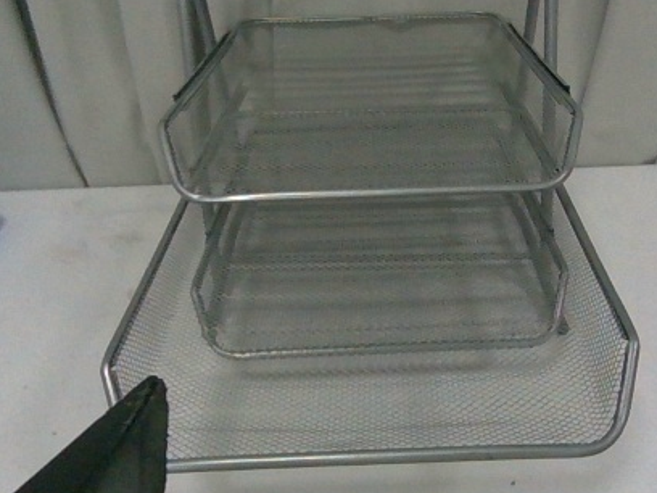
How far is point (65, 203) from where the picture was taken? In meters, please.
Point (65, 203) sits about 0.75 m away.
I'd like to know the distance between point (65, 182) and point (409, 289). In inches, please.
roughly 17 in
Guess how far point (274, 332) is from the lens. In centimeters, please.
About 53 cm.
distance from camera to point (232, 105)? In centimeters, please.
Roughly 62 cm from the viewpoint.
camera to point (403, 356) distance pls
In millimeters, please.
About 493 mm.
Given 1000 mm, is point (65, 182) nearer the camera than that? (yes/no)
yes
